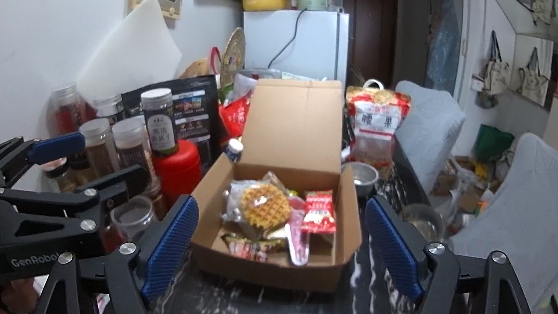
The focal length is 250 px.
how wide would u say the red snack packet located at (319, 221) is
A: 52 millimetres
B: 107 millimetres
A
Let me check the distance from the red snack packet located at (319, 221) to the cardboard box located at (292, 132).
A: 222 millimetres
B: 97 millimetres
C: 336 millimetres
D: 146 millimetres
A
